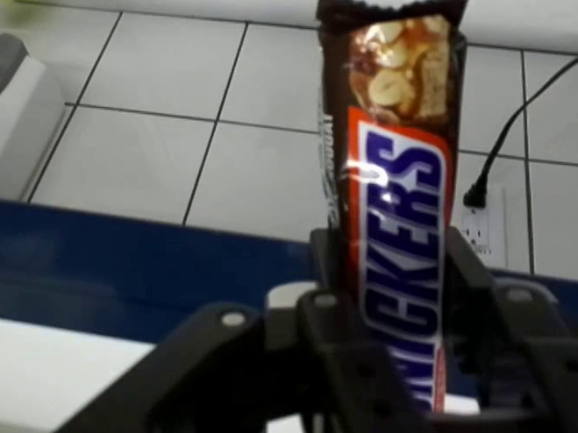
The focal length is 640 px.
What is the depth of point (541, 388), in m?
0.093
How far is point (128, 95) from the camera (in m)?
0.901
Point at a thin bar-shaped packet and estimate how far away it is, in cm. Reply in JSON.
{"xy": [394, 49], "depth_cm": 13.2}
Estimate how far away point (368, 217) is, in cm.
14.4
